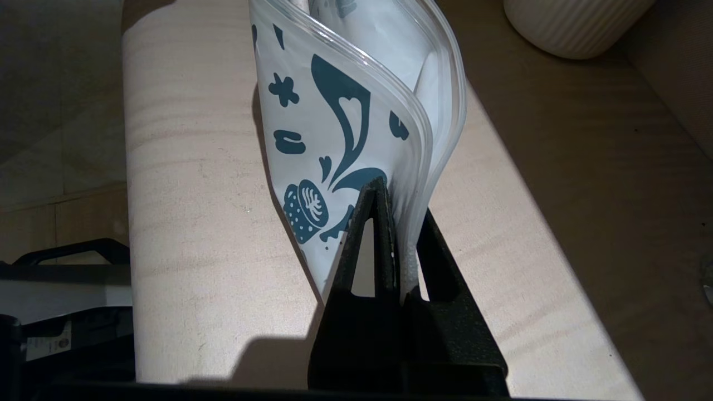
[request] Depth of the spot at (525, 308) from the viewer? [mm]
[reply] Around 171 mm.
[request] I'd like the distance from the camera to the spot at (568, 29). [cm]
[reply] Maybe 24.4 cm.
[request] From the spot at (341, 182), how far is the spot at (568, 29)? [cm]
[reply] Around 21.7 cm.
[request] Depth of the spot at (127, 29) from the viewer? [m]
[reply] About 0.219 m from the camera.
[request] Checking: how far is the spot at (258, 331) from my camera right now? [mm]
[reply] Depth: 146 mm.
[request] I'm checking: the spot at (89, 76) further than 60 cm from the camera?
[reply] Yes
